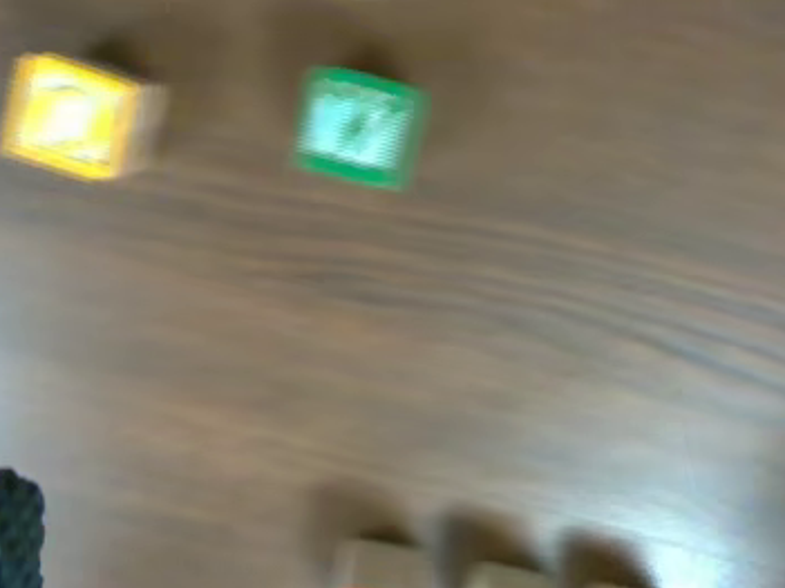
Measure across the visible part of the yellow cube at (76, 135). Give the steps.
True size ~ 3.4 cm
Edge pixels: (65, 174), (96, 66)
Size in the image = sqrt((96 - 65)**2 + (174 - 66)**2) = 112 px
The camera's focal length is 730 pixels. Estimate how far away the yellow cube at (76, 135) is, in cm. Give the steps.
Distance = focal length * true size / size in the image = 730 * 3.4 / 112 = 22.2 cm
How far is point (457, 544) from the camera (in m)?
0.28
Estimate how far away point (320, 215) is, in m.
0.25
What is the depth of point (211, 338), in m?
0.26
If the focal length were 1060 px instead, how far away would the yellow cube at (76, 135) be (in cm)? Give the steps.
Distance = focal length * true size / size in the image = 1060 * 3.4 / 112 = 32.2 cm
